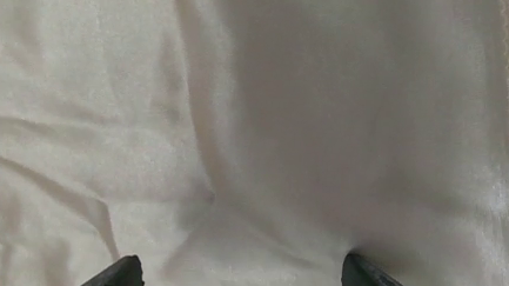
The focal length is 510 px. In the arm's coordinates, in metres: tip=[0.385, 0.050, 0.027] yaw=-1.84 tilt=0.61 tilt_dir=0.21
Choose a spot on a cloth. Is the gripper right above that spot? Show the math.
Cloth: pixel (213, 92)
Where the gripper would land: (254, 251)
Gap right in the picture ≈ -0.012 m
Gap up in the picture ≈ 0.048 m
Picture right, in the arm's axes = (cos(yaw), sin(yaw)) = (cos(-1.84), sin(-1.84)) = (-0.266, -0.964)
Picture up, in the arm's axes = (-sin(yaw), cos(yaw)) = (0.964, -0.266)
Move = gap right · picture right + gap up · picture up = -0.012 · (-0.266, -0.964) + 0.048 · (0.964, -0.266) = (0.049, -0.001) m
New position = tip + move = (0.385, 0.050) + (0.049, -0.001) = (0.434, 0.049) m
Distance to move = √(0.049² + (-0.001)²) = 0.049 m
Lined up (within 0.02 m)? 0.049 ≥ 0.02, so no
